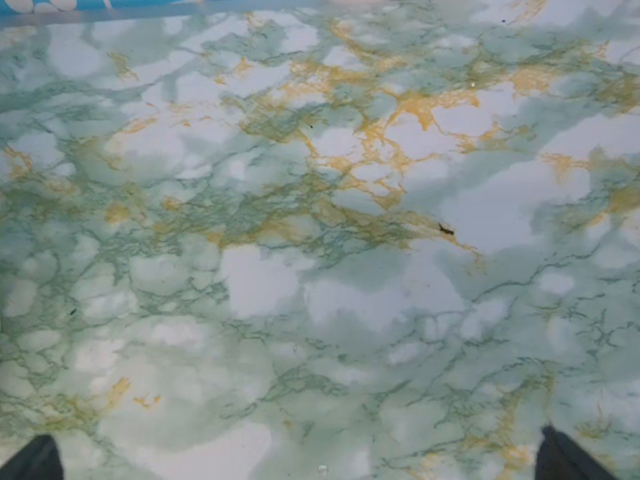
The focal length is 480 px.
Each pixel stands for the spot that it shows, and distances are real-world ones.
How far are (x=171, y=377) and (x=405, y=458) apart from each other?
12.0cm

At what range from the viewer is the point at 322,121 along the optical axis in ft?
1.049

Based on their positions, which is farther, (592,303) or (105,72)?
(105,72)

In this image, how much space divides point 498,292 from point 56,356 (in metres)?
0.240

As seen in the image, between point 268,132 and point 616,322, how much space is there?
0.220 m

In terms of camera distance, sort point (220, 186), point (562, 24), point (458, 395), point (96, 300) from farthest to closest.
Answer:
point (562, 24) → point (220, 186) → point (96, 300) → point (458, 395)

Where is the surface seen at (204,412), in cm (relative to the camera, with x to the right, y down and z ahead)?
(-5.8, 7.9, 24.7)

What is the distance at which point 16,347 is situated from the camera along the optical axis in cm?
26.5

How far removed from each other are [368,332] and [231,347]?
7.3 centimetres

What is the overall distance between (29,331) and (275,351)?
0.140m

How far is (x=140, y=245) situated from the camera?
288 millimetres

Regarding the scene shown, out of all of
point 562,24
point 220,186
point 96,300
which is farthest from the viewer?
point 562,24

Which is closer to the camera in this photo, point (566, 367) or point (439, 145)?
point (566, 367)

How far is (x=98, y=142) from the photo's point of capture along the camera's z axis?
0.322 metres

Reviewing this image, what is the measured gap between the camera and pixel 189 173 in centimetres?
30.7

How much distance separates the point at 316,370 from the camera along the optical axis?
253 mm

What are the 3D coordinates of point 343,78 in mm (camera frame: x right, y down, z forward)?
(17, -109, 335)

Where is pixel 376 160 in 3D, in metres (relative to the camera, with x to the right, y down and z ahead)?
(0.036, -0.048, 0.304)

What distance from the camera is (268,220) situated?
291 mm

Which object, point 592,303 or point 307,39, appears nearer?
point 592,303

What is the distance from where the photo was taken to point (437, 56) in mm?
339

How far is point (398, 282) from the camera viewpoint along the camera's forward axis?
27.1 cm

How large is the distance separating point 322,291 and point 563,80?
212 mm
